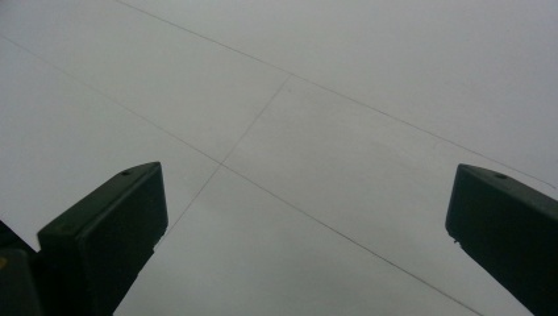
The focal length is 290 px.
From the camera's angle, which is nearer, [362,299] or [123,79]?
[362,299]

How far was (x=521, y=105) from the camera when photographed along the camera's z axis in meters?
0.20

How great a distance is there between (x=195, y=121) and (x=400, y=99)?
0.507 ft

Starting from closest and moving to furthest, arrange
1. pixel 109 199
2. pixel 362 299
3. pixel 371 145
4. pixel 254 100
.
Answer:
pixel 109 199 → pixel 362 299 → pixel 371 145 → pixel 254 100

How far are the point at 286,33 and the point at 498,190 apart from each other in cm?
22.0

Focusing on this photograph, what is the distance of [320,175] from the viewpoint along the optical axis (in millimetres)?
190

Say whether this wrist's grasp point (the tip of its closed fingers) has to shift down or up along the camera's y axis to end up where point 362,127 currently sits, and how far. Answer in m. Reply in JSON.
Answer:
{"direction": "up", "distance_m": 0.028}

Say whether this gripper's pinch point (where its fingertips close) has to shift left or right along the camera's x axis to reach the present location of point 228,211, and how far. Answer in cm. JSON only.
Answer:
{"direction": "left", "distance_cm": 4.1}

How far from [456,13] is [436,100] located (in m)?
0.10

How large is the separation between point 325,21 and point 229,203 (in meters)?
0.18

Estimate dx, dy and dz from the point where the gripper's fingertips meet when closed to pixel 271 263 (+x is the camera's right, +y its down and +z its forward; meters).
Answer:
(-0.013, 0.056, 0.055)

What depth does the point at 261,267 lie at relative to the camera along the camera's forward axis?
16.7 cm

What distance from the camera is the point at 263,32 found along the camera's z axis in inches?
10.02

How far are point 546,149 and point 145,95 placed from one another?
0.29 meters

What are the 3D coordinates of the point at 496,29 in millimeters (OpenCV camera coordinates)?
(181, -106, 235)

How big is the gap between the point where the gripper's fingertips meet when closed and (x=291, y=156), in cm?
8.6

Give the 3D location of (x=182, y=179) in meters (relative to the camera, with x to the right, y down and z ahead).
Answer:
(-0.066, 0.015, 0.196)

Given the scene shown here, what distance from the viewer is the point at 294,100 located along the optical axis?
0.716ft

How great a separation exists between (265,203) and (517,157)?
16.7cm

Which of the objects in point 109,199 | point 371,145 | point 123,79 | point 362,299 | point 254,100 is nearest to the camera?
point 109,199

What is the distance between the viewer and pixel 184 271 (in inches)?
6.66

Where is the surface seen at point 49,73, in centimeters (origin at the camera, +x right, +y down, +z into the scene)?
(-20.3, -7.5, 25.2)

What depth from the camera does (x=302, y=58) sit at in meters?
0.24

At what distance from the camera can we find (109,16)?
281 millimetres

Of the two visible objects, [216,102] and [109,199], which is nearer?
[109,199]

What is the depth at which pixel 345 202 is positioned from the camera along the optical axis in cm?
18.1

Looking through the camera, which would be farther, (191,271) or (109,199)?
(191,271)
